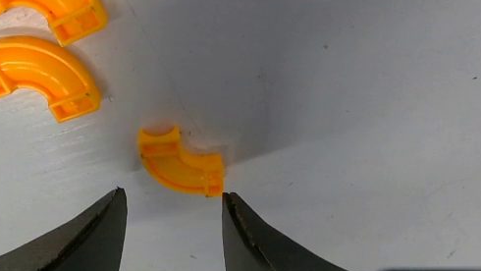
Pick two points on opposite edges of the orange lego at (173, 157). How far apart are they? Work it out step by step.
True span: about 4.1 cm
Edge pixels: (138, 135), (222, 189)
Apparent span = sqrt((222 - 138)^2 + (189 - 135)^2) = 100 px
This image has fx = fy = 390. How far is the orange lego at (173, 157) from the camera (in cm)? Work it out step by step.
Distance from the camera = focal length * true span / apparent span = 390 * 4.1 / 100 = 16.0 cm
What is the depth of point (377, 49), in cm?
13.6
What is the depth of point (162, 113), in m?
0.145
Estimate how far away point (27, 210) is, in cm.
16.9
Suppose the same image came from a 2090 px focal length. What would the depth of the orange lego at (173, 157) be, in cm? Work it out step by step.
Distance from the camera = focal length * true span / apparent span = 2090 * 4.1 / 100 = 85.7 cm
